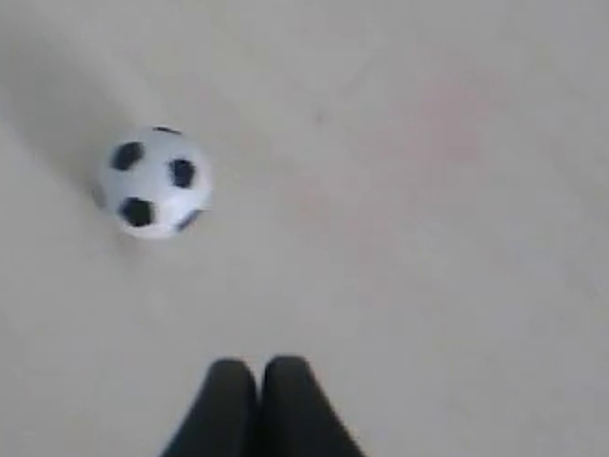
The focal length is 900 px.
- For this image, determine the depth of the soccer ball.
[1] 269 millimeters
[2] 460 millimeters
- [1] 269 millimeters
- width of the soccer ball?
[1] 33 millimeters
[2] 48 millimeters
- [1] 33 millimeters
